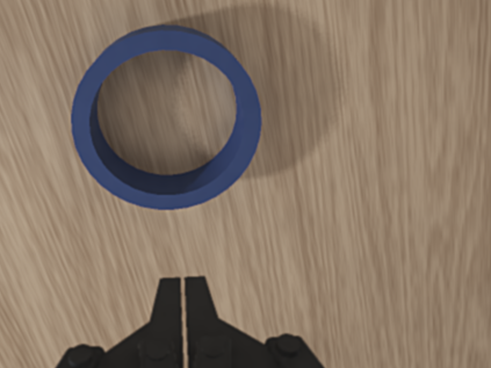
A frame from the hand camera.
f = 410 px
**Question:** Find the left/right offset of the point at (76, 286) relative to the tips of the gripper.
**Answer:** Roughly 6.5 cm to the left.

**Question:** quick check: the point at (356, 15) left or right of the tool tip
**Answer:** Confirmed: right.

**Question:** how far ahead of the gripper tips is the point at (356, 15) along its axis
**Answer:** Roughly 13.0 cm.

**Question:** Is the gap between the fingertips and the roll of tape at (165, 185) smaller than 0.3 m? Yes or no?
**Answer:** Yes

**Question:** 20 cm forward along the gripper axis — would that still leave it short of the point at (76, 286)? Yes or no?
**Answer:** No

